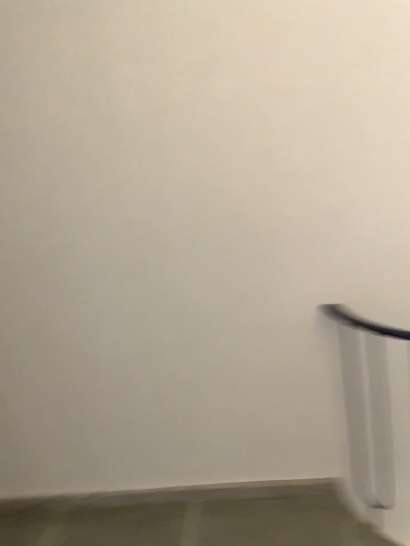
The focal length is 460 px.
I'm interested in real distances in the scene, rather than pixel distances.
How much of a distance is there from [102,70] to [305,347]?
141cm

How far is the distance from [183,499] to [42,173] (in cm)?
165

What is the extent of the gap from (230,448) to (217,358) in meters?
0.46

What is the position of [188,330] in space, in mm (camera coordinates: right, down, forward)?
(-71, 282, 2021)

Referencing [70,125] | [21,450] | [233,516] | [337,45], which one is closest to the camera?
[337,45]

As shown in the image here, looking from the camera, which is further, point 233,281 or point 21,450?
point 21,450

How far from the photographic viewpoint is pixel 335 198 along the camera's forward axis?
182cm

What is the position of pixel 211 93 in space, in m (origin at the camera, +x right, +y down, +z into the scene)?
(0.03, -0.67, 1.76)

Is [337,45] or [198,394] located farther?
[198,394]

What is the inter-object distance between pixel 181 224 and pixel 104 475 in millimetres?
1325

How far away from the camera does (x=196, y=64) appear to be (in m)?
1.74

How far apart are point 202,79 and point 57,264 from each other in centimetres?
99

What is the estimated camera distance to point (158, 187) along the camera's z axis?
6.15ft

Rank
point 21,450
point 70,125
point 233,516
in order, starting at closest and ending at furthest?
point 70,125 < point 233,516 < point 21,450

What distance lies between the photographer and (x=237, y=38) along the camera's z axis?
1702mm

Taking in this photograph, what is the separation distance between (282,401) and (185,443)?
508mm

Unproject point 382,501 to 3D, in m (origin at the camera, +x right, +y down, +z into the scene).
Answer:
(0.83, 1.09, 2.12)

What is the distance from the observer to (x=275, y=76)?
1.72 metres

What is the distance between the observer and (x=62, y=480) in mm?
2281

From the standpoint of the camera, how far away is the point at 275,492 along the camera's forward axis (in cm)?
215

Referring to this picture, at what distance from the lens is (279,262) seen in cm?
190

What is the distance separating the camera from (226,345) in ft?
6.63

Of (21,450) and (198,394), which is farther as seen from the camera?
(21,450)
